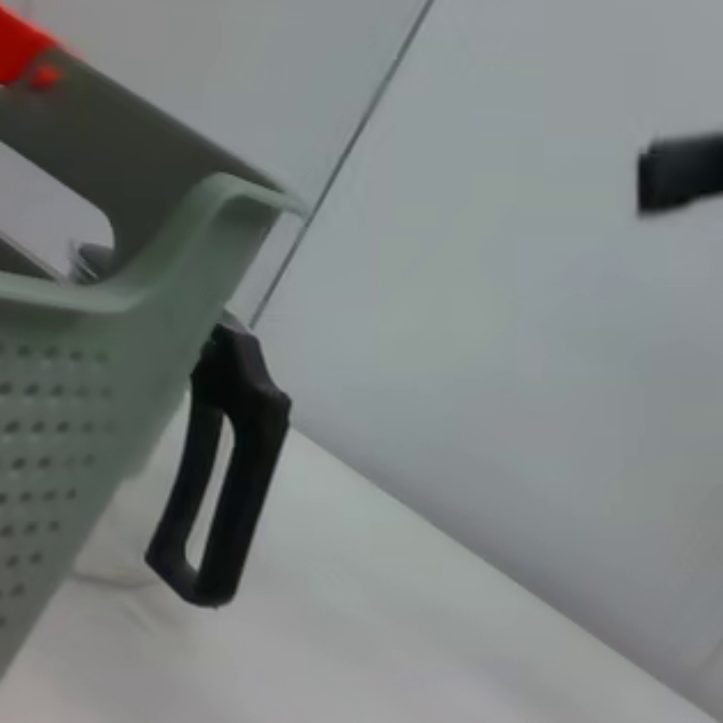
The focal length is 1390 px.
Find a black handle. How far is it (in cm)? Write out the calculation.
Pixel: (235, 384)
Edge pixels: (188, 603), (256, 338)
Apparent size = √((256 − 188)² + (603 − 338)²) = 274 px
Physical size ≈ 10.9 cm
Distance = focal length × physical size / apparent size = 1390 × 10.9 / 274 = 55.3 cm
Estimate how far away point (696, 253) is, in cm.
89.8
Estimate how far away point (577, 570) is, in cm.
93.5
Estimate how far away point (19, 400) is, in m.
0.318
